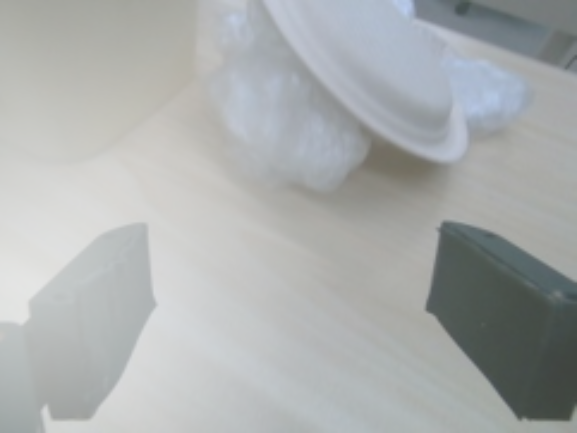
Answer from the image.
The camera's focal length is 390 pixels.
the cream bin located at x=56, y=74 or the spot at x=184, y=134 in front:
the cream bin located at x=56, y=74
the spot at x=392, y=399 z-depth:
17 cm
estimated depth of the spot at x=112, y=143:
23 cm
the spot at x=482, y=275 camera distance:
8 cm
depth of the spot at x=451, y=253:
9 cm
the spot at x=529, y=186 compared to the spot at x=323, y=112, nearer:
the spot at x=323, y=112
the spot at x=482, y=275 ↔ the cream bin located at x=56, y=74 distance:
19 cm
